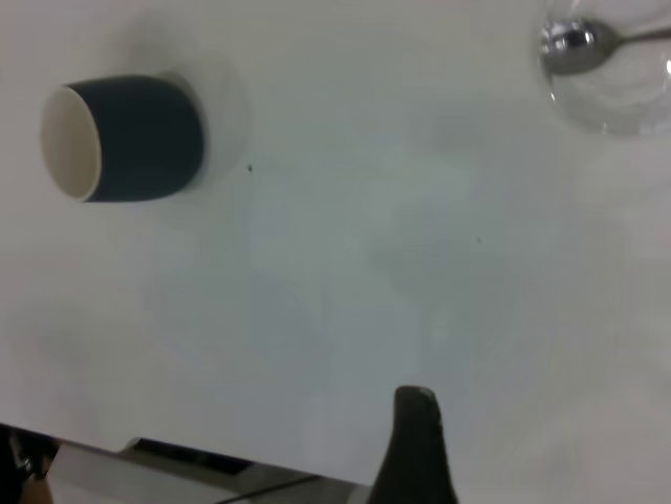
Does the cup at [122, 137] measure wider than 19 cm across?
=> No
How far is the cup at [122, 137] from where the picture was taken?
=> Around 42.5 cm
